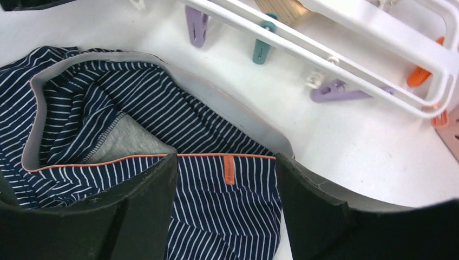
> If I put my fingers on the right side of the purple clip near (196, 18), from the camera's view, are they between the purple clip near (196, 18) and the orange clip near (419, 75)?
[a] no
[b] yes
[b]
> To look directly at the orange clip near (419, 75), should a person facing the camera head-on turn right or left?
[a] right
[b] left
[b]
